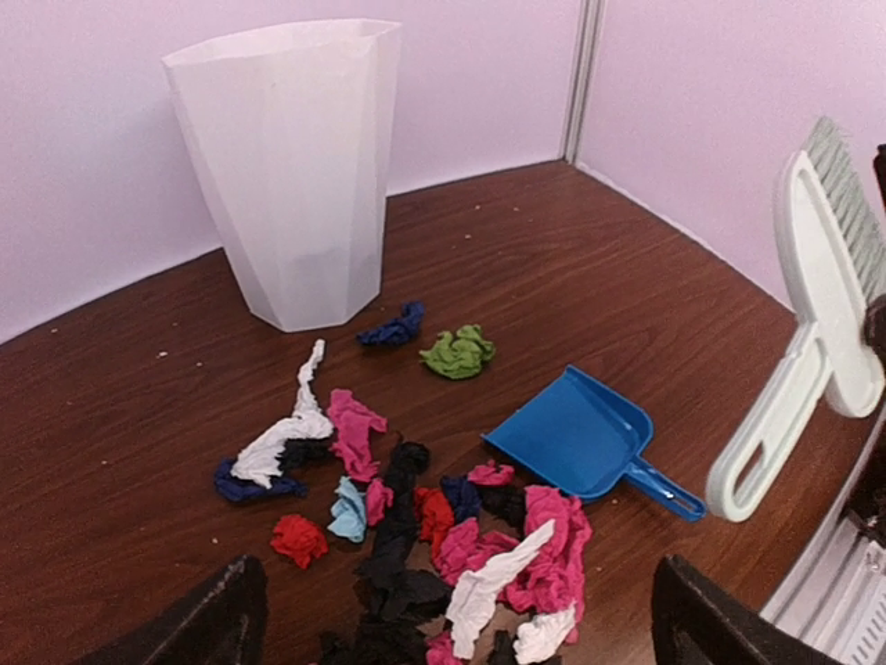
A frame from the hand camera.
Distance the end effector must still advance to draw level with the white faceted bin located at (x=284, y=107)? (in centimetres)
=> 27.3 cm
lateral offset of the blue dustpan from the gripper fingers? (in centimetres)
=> 10.6 cm to the right
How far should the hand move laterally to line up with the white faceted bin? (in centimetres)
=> 12.7 cm to the left
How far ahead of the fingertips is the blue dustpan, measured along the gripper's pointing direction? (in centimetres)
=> 26.9 cm
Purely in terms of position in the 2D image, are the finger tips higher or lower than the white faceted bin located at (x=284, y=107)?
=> lower
